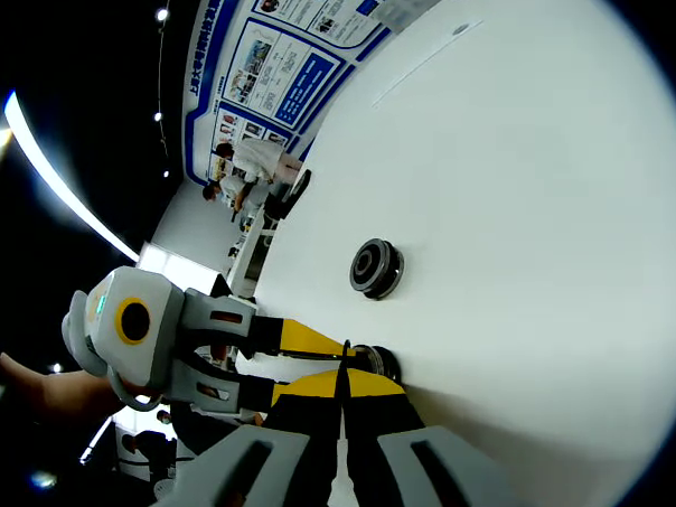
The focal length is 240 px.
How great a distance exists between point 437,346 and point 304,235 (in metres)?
0.33

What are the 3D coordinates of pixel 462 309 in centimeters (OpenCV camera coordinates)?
(6.5, 2.9, 10.9)

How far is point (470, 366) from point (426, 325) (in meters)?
0.04

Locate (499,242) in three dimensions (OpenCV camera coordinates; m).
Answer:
(0.084, -0.006, 0.103)

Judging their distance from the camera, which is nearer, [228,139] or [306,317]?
[306,317]

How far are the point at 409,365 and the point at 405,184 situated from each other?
15.2 cm

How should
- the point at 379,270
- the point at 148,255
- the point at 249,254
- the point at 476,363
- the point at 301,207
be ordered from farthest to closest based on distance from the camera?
1. the point at 148,255
2. the point at 249,254
3. the point at 301,207
4. the point at 379,270
5. the point at 476,363

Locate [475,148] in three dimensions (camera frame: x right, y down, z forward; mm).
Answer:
(98, -77, 139)

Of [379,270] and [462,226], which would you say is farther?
[379,270]

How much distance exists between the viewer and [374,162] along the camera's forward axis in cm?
28.3

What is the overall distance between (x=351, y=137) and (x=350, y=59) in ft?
6.20

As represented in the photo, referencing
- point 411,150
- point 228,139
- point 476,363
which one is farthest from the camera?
point 228,139

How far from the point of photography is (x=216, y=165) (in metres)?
3.35

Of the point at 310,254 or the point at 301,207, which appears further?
the point at 301,207

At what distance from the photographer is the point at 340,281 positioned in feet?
0.77

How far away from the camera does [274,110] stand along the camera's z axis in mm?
2261

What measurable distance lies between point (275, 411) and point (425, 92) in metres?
0.34

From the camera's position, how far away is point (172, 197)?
3.74 meters

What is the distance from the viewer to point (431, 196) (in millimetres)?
166

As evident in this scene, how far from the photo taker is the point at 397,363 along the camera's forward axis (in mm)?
131

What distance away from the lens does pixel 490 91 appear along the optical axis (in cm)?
13.6

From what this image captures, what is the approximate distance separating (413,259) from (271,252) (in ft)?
1.79

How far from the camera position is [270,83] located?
1.92 meters
